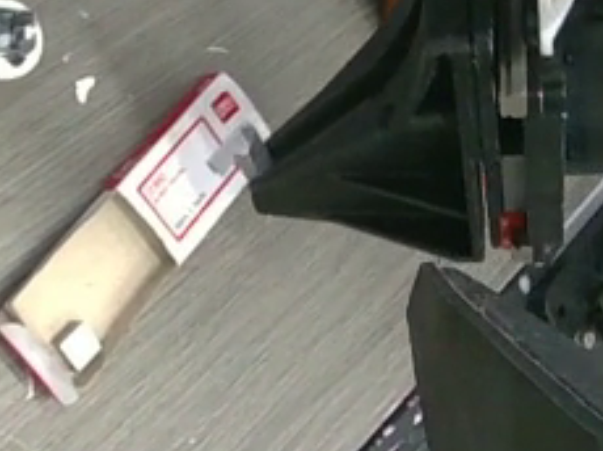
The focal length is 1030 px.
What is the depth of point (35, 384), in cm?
34.8
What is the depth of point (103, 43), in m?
0.378
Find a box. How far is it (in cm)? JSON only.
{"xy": [174, 187], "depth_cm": 37.7}
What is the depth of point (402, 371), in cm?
45.3
